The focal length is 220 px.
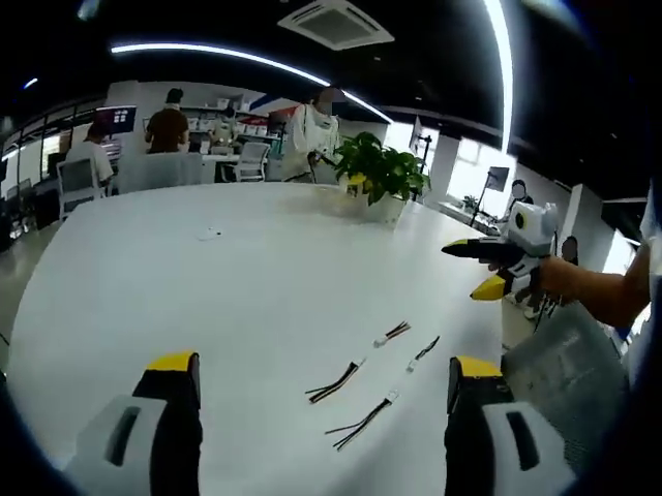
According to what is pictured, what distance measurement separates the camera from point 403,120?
15.963 feet

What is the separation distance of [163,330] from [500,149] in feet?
19.599

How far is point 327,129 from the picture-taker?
1416mm

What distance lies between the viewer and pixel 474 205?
3207 millimetres

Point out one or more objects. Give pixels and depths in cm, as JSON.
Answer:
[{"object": "white bench", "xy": [207, 300], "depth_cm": 26.5}]

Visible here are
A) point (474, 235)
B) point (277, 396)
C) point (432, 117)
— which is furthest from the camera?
point (432, 117)

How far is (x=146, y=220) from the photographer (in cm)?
42.9

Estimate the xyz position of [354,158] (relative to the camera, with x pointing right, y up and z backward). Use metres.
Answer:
(0.093, 0.356, -0.729)

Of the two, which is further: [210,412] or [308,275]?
[308,275]

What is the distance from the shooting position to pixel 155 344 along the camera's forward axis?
173mm

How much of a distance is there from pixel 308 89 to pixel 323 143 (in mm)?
4778

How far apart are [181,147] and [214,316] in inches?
92.80

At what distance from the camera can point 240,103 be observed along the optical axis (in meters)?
4.317

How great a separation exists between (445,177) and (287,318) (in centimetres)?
567.6

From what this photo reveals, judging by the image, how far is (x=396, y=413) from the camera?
17.4 cm

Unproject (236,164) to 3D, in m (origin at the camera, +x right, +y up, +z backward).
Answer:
(-1.244, 1.248, -2.575)

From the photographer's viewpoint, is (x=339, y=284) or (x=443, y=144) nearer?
(x=339, y=284)

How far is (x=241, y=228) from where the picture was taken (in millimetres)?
504
